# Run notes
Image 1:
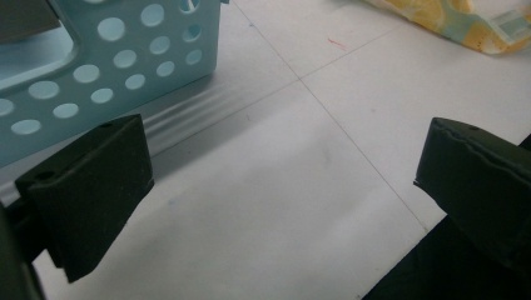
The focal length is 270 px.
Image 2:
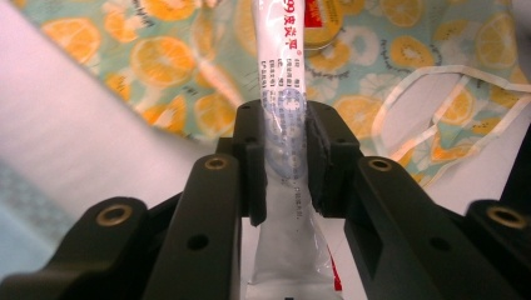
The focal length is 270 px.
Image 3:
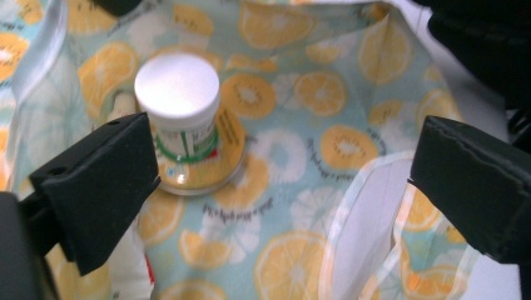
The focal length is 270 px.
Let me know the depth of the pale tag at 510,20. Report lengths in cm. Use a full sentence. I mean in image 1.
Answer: Looking through the camera, the pale tag at 510,20 is about 20.4 cm away.
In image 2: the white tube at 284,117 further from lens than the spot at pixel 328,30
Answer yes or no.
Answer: No.
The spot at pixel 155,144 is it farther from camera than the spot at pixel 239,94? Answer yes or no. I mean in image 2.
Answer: Yes.
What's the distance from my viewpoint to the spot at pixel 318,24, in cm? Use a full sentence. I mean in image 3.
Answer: The distance between the lens and the spot at pixel 318,24 is 19.4 cm.
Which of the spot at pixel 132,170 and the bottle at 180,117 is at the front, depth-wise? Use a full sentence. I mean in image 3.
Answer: Of the two, the spot at pixel 132,170 and the bottle at 180,117, the one nearest the camera is the spot at pixel 132,170.
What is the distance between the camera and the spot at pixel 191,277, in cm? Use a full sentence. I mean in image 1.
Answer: The estimated depth of the spot at pixel 191,277 from the camera is 11.3 cm.
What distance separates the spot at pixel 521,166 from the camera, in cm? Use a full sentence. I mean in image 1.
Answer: Seen from the camera, the spot at pixel 521,166 lies at a depth of 5.7 cm.
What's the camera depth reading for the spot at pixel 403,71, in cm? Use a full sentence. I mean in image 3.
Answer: In camera coordinates, the spot at pixel 403,71 has a depth of 20.8 cm.
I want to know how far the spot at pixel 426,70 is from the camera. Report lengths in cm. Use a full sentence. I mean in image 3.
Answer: From where the picture was taken, the spot at pixel 426,70 is about 20.0 cm away.
